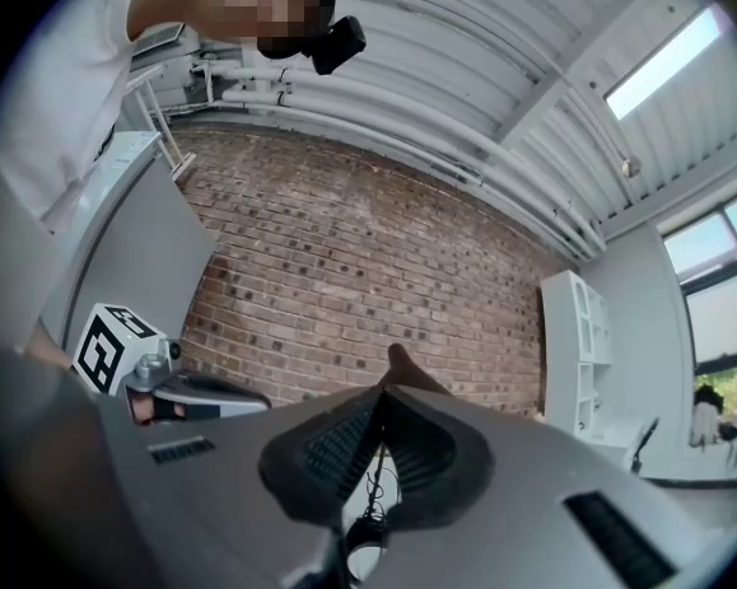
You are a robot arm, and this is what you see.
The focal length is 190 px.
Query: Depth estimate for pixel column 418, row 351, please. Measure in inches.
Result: 35.5
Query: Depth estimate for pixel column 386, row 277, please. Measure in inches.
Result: 38.0
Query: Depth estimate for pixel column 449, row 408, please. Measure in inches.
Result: 3.1
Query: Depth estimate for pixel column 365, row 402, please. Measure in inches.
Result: 3.8
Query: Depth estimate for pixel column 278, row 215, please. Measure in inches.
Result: 36.2
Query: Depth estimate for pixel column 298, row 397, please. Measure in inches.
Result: 28.8
